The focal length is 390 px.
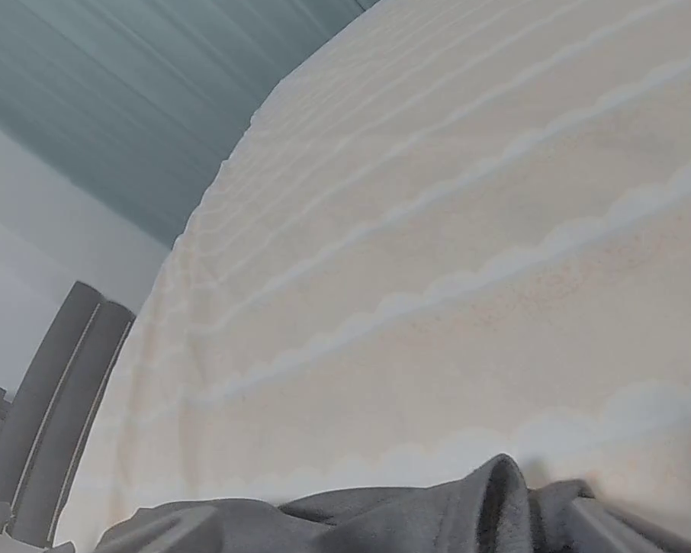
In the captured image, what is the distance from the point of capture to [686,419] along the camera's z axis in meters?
0.08

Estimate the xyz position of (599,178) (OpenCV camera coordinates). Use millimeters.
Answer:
(108, -44, 149)

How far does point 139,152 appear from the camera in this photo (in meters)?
1.80

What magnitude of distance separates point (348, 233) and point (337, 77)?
46.9 centimetres

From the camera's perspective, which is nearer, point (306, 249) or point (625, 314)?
point (625, 314)

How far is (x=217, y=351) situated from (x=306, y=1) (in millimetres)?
1427

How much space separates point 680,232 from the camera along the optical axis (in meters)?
0.11

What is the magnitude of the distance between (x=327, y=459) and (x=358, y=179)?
0.702 feet

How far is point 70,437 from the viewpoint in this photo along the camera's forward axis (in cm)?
148.4

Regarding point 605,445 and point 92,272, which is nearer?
point 605,445

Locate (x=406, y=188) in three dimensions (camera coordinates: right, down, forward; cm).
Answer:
(3.8, -5.7, 25.1)

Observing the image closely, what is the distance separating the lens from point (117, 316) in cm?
188.3

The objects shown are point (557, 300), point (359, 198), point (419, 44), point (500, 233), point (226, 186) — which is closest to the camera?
point (557, 300)

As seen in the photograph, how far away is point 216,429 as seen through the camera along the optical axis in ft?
0.80

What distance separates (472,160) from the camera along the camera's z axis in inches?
8.69

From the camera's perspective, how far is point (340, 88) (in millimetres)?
556

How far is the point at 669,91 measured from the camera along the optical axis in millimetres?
145

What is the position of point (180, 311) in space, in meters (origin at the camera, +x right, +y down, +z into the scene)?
(-0.194, 0.039, 0.448)

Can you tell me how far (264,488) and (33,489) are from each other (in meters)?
1.82

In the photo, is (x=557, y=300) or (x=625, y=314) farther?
(x=557, y=300)

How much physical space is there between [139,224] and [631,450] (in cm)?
242.8

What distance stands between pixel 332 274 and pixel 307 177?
0.595 ft

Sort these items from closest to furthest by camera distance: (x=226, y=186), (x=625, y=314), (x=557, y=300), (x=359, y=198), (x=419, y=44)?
1. (x=625, y=314)
2. (x=557, y=300)
3. (x=359, y=198)
4. (x=419, y=44)
5. (x=226, y=186)
